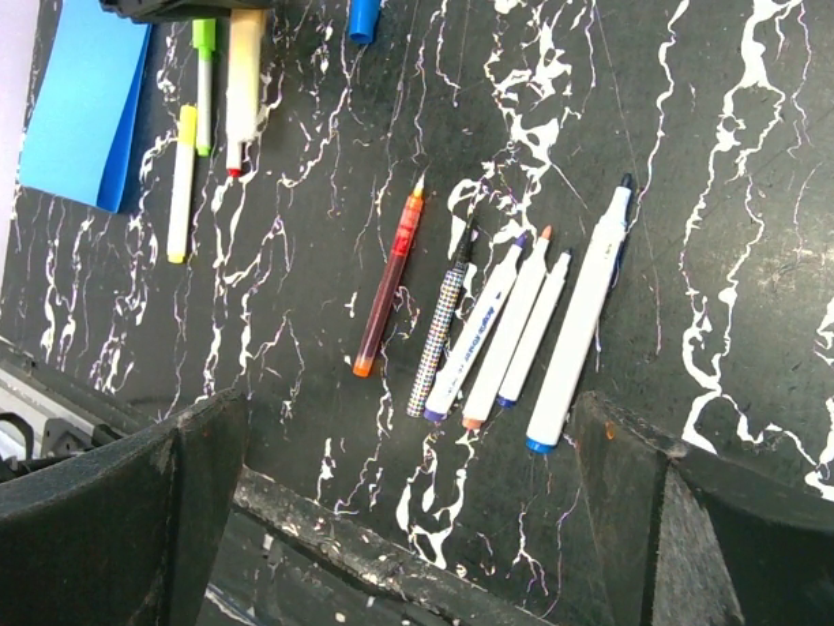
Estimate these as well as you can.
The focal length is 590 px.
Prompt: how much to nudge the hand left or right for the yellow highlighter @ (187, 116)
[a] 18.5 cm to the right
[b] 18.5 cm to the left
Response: b

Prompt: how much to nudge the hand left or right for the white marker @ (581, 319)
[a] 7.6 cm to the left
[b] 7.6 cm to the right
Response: b

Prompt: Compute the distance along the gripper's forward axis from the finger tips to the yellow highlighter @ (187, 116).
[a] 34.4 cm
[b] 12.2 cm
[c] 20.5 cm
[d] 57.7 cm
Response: a

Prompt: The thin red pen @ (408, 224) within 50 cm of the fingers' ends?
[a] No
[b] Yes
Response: b

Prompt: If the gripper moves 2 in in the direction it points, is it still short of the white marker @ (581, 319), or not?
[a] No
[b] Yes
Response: b

